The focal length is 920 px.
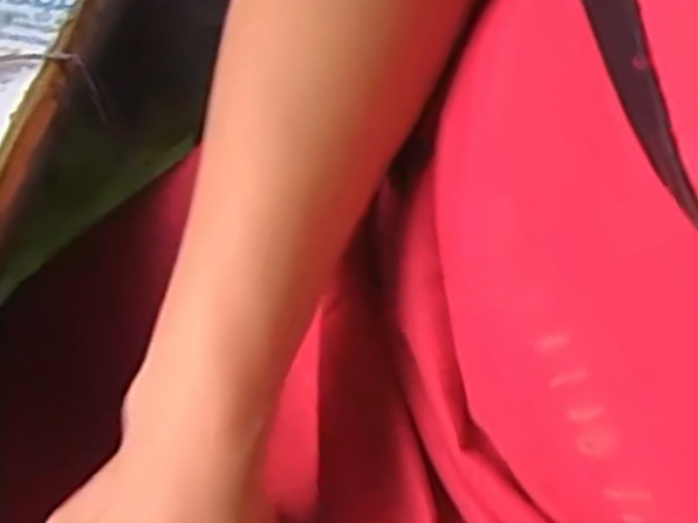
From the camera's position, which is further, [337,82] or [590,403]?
[337,82]

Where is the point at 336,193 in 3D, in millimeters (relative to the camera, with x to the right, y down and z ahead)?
(-4, -23, 316)

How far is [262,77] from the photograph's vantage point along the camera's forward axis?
1.004 feet

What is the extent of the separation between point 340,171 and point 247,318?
0.060 m

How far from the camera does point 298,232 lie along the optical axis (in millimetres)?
310

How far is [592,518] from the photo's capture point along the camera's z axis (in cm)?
27.5

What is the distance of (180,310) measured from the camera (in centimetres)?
30.8

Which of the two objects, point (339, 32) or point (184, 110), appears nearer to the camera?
point (339, 32)

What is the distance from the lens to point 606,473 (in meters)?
0.264

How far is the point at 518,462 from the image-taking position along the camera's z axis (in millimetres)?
292

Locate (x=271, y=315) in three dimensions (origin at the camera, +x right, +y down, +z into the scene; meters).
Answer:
(-0.026, 0.018, 0.304)

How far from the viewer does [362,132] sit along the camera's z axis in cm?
31.6

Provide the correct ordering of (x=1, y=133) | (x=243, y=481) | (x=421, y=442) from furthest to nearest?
1. (x=1, y=133)
2. (x=421, y=442)
3. (x=243, y=481)

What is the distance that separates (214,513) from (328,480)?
75mm

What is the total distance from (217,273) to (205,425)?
0.050 m

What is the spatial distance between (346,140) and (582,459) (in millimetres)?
129

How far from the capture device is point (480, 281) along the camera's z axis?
0.954 ft

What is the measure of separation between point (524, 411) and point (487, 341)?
24 mm

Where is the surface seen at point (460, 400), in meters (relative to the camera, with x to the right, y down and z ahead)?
(0.037, 0.046, 0.303)

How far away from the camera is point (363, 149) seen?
1.043 ft

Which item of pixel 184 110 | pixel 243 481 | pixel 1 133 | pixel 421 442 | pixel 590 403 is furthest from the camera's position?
pixel 184 110

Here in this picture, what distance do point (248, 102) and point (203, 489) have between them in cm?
12.8

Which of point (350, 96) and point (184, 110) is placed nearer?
point (350, 96)
